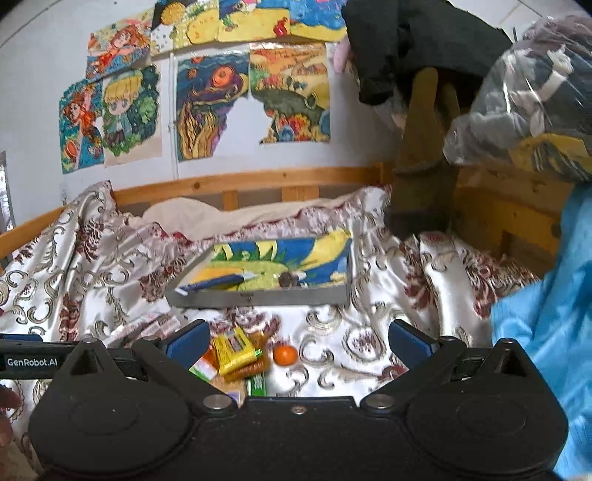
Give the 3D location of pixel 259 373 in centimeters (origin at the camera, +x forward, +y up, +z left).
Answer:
(32.2, -14.8, 4.9)

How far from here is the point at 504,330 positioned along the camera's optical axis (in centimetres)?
22.9

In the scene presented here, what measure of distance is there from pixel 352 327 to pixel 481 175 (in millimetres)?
410

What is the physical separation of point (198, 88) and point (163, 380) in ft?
3.167

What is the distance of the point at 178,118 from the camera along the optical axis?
0.791m

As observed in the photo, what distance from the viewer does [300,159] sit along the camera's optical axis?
34.84 inches

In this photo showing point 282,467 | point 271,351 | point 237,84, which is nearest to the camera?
point 282,467

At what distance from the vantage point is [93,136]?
0.761m

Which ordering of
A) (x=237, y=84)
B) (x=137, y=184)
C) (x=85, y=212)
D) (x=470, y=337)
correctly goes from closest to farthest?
1. (x=470, y=337)
2. (x=85, y=212)
3. (x=237, y=84)
4. (x=137, y=184)

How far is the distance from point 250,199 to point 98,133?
0.668m

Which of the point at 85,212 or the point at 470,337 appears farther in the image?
the point at 85,212

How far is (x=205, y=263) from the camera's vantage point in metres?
0.657

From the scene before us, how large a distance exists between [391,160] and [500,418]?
970mm

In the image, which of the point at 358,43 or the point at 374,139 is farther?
the point at 374,139

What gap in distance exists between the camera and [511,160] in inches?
12.30

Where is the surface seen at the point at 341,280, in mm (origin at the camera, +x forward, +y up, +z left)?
(495, -45, -76)

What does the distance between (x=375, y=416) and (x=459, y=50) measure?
61.0 centimetres

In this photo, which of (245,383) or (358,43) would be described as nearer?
(245,383)

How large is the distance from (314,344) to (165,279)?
397 mm

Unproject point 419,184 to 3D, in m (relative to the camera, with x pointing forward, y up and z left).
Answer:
(0.478, 0.135, -0.228)

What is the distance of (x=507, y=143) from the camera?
266 mm

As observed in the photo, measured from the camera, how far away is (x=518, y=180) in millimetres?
365

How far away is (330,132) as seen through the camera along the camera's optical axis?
33.78 inches
